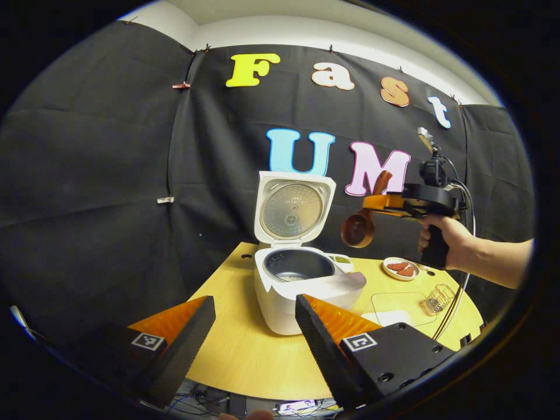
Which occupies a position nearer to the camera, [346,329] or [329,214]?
[346,329]

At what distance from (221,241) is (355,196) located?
768 mm

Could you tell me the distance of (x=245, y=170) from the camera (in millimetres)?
890

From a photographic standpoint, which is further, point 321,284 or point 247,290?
point 247,290

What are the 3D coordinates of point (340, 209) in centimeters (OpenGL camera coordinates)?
(30.7, 0.3, -90.9)

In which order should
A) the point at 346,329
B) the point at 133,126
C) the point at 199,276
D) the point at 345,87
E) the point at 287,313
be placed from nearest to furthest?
the point at 346,329 → the point at 287,313 → the point at 133,126 → the point at 345,87 → the point at 199,276

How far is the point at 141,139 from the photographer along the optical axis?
1.939 ft

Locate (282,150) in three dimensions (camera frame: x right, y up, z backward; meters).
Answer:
(0.016, 0.329, -0.863)

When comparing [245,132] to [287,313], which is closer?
[287,313]

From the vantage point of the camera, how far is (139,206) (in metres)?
0.649

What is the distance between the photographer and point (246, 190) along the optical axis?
91.4 centimetres

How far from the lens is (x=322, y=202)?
0.565 m

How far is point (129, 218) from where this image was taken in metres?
0.595

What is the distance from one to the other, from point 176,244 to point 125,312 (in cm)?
53.7

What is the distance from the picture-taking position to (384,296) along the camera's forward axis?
1.690 feet

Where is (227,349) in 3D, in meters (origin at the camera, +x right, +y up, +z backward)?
(-0.107, -0.373, -0.305)

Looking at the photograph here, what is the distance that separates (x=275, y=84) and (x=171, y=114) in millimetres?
575

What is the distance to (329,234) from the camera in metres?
0.936

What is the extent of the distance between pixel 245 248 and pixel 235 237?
0.376 ft

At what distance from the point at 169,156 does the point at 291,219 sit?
28.55 inches

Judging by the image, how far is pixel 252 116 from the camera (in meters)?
0.818

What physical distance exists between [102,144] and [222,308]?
2.539ft

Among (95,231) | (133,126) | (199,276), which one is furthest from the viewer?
(199,276)
